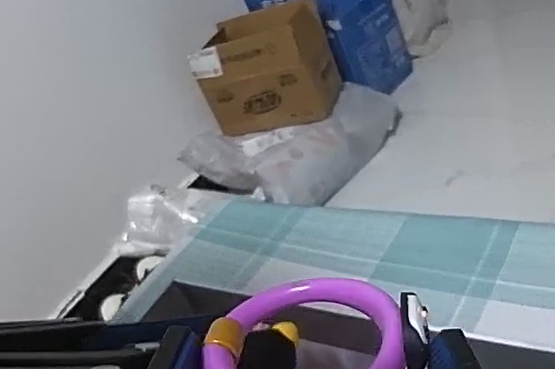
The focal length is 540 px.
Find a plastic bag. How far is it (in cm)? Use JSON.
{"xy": [301, 162], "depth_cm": 105.4}
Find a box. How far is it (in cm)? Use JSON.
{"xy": [267, 71], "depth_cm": 108.1}
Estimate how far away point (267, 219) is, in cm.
37.3
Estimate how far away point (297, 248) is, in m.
0.336
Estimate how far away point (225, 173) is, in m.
1.153
